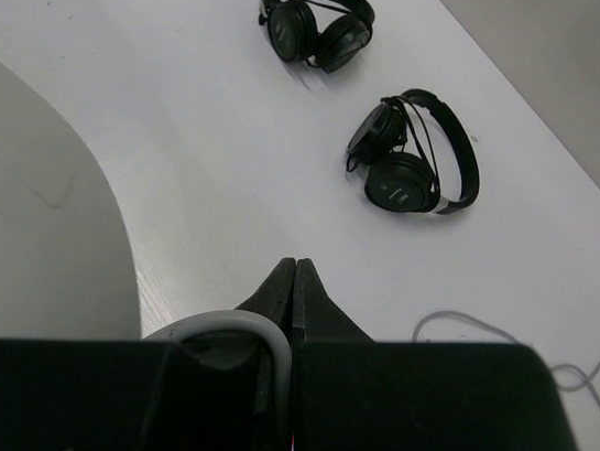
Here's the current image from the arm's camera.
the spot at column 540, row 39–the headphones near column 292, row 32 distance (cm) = 35.7
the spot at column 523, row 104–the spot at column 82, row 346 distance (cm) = 71.5
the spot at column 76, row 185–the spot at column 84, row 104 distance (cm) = 37.3
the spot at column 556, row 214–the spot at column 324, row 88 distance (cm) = 34.8
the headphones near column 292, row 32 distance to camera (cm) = 47.8
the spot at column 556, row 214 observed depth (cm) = 55.9
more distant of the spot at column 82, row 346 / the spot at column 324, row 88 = spot at column 324, row 88
